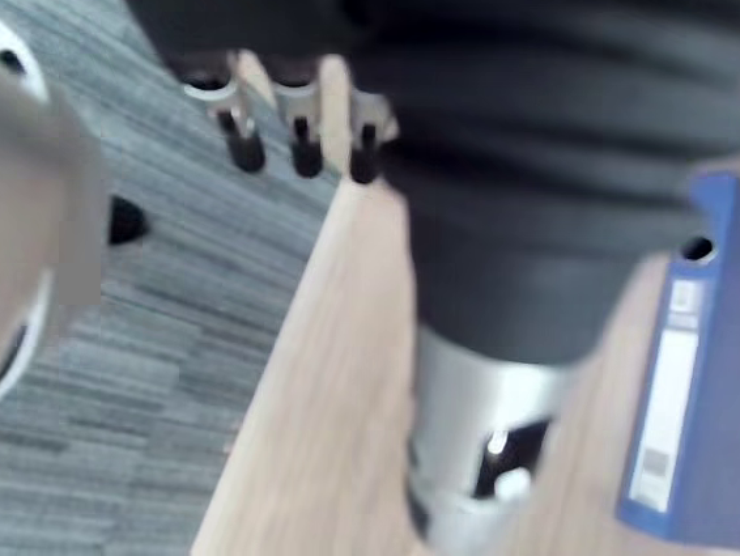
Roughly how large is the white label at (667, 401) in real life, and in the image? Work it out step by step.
True size ≈ 13.8 cm
Edges: (647, 505), (682, 330)
Size in pixels = √((682 - 647)² + (505 - 330)²) = 178 px
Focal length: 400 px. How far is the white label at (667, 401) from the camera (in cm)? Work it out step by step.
Depth = focal length · true size / size in pixels = 400 · 13.8 / 178 = 31.0 cm
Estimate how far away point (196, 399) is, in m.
0.583
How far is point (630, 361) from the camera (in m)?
0.331
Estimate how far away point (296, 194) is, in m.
0.657
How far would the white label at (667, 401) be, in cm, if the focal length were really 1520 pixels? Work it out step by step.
Depth = focal length · true size / size in pixels = 1520 · 13.8 / 178 = 117.8 cm
